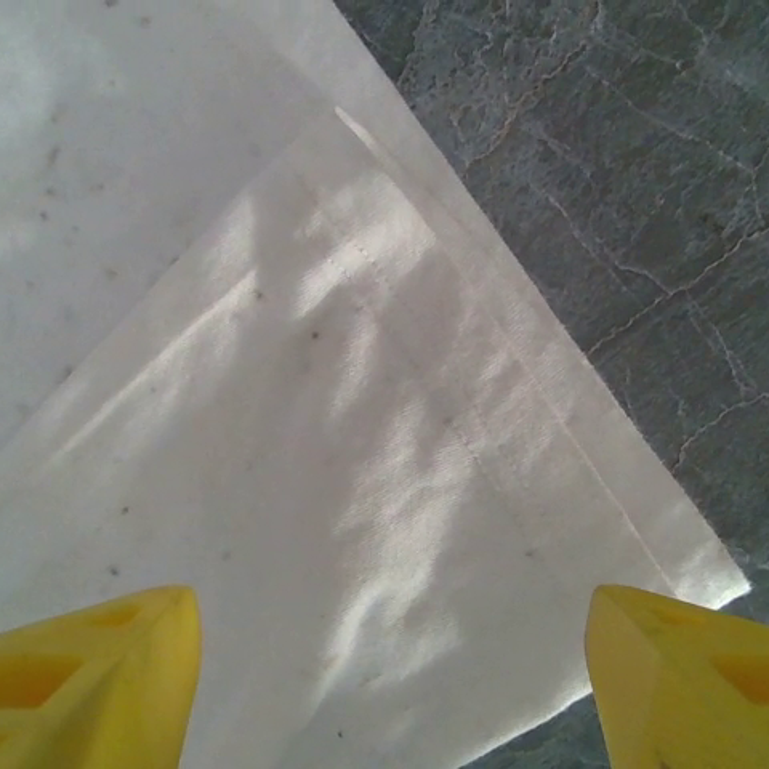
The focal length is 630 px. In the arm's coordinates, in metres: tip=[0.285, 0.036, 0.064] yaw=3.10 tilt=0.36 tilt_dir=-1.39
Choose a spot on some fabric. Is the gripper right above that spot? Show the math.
Fabric: at (343, 431)
Going straight down, the gripper lands at: (411, 511)
Error right in the image ≈ -0.016 m
Error up in the image ≈ 0.018 m
Image right, in the arm's axes = (cos(yaw), sin(yaw)) = (cos(3.10), sin(3.10)) = (-0.999, 0.042)
Image up, in the arm's axes = (-sin(yaw), cos(yaw)) = (-0.042, -0.999)
Move = error right × image right + error up × image up = -0.016 × (-0.999, 0.042) + 0.018 × (-0.042, -0.999) = (0.015, -0.019) m
Target = tip + move = (0.285, 0.036) + (0.015, -0.019) = (0.300, 0.017) m
Length of the move = √(0.015² + (-0.019)²) = 0.024 m
Lined up (within 0.02 m)? 0.024 ≥ 0.02, so no
